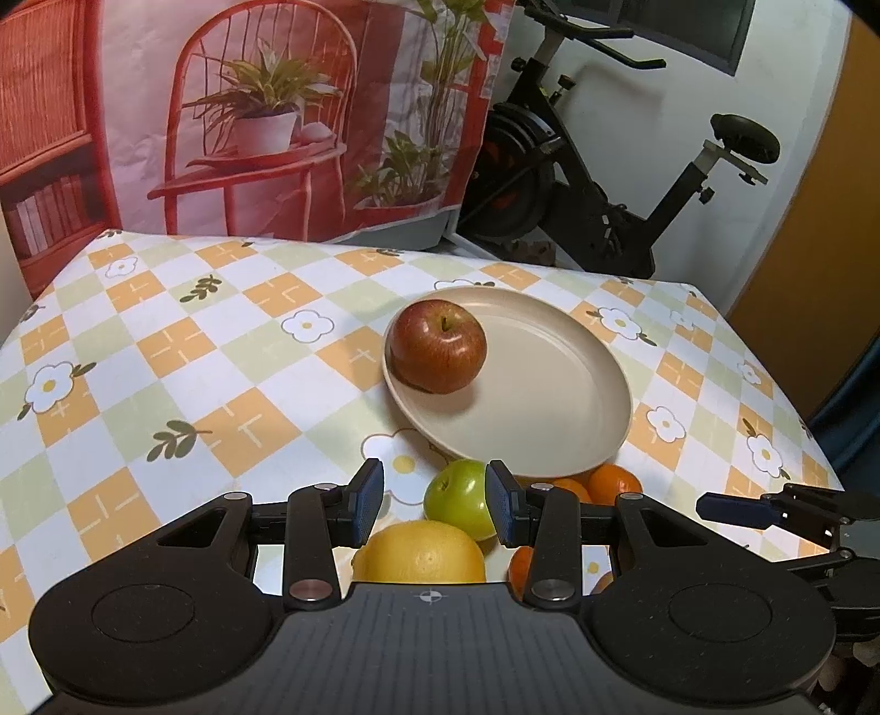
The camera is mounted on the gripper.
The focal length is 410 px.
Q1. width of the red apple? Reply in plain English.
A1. 65 mm wide.

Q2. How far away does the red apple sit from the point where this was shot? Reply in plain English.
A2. Its depth is about 261 mm.

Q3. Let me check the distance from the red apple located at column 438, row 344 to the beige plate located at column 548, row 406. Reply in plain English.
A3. Looks like 108 mm.

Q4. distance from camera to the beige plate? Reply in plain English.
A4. It's roughly 309 mm from the lens.

